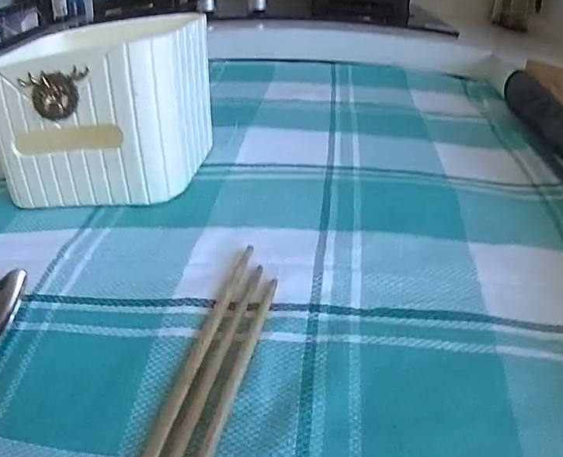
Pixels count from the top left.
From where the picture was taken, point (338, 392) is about 20 cm away.
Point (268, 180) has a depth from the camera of 37 cm.
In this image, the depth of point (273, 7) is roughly 85 cm.
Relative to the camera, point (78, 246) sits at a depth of 31 cm.
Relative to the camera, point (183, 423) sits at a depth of 19 cm.
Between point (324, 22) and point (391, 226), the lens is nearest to point (391, 226).
